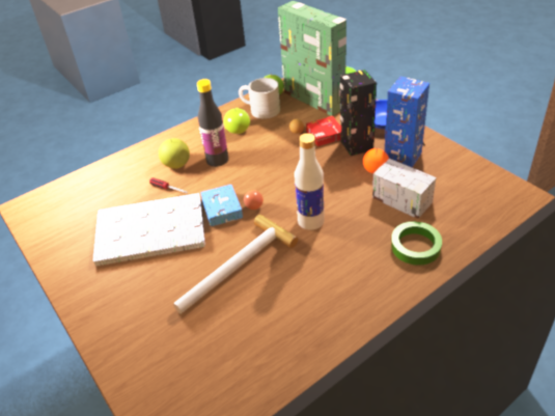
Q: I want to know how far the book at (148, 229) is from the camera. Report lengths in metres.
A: The camera is separated from the book at (148, 229) by 1.28 m.
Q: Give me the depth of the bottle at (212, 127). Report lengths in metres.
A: The bottle at (212, 127) lies at roughly 1.37 m from the camera.
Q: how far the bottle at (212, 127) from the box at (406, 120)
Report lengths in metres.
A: Going straight from the bottle at (212, 127) to the box at (406, 120) covers 0.46 m.
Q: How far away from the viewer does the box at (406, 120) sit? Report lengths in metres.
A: Seen from the camera, the box at (406, 120) lies at a depth of 1.30 m.
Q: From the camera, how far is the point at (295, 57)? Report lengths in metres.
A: Measured from the camera, the point at (295, 57) is 1.56 m away.
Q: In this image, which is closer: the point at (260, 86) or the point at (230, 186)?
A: Between the point at (230, 186) and the point at (260, 86), the nearer to the camera turns out to be the point at (230, 186).
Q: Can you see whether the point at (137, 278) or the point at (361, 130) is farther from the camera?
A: Between the point at (137, 278) and the point at (361, 130), the more distant from the lens is the point at (361, 130).
